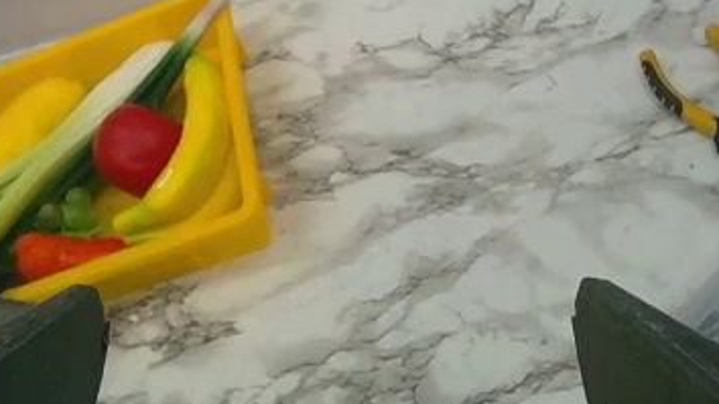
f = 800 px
[request] Hey, is the yellow banana at pixel x=193, y=169 within 20 inches of your fingertips right now?
A) Yes
B) No
[reply] A
